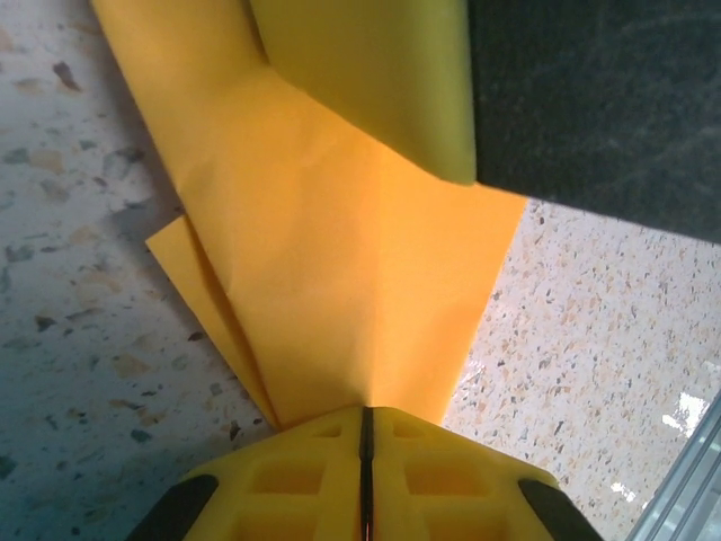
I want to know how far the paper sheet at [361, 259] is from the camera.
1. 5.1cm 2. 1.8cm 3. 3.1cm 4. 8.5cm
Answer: 4. 8.5cm
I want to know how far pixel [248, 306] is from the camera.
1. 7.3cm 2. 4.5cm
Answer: 1. 7.3cm
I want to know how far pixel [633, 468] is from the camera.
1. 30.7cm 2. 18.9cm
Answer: 2. 18.9cm
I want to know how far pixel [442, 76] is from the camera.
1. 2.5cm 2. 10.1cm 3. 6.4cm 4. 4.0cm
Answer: 4. 4.0cm
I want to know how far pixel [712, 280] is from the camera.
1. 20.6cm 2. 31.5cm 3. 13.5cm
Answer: 1. 20.6cm
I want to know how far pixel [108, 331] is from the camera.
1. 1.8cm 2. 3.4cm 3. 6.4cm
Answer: 3. 6.4cm
